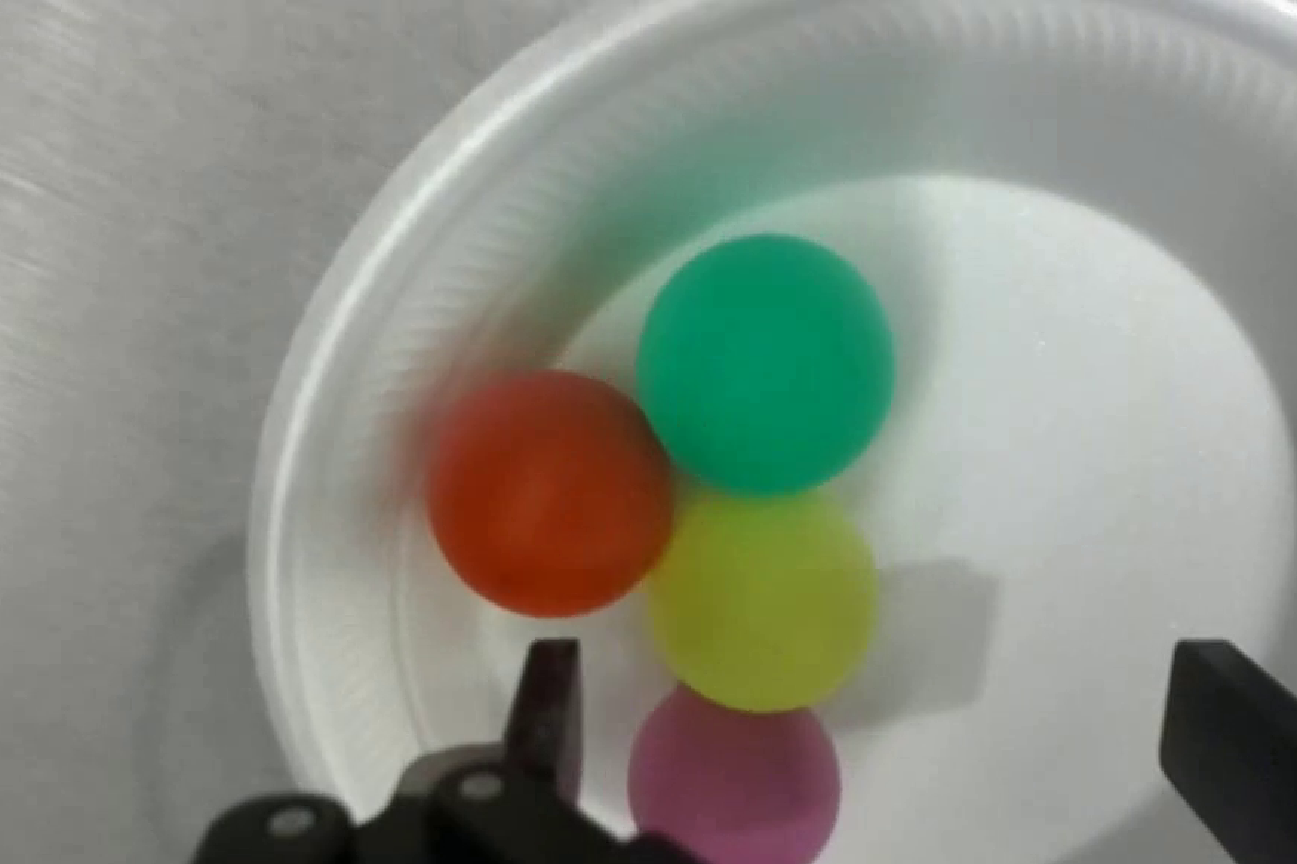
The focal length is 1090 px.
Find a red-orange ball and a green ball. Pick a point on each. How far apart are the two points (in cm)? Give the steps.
Red-orange ball: pixel (550, 492), depth: about 15.9 cm
Green ball: pixel (767, 365), depth: about 15.4 cm
Difference in the image plane: about 3.6 cm
Depth difference = 15.9 - 15.4 = 0.5 cm
Straight-line distance = sqrt(difference in the image plane^2 + depth difference^2) = sqrt(3.6^2 + 0.5^2) = 3.6 cm
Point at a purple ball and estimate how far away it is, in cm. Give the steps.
Position in the image: (734, 784)
Opposite edges: (629, 771), (838, 813)
Apparent span = sqrt((838 - 629)^2 + (813 - 771)^2) = 213 px
Real span: about 3.8 cm
Depth = focal length * real span / apparent span = 1090 * 3.8 / 213 = 19.4 cm
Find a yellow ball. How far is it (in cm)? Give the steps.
Position in the image: (764, 600)
Opposite edges: (646, 599), (876, 605)
Apparent span = sqrt((876 - 646)^2 + (605 - 599)^2) = 230 px
Real span: about 3.7 cm
Depth = focal length * real span / apparent span = 1090 * 3.7 / 230 = 17.5 cm
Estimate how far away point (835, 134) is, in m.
0.164
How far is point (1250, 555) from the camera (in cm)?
20.2
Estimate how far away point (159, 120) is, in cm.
16.9
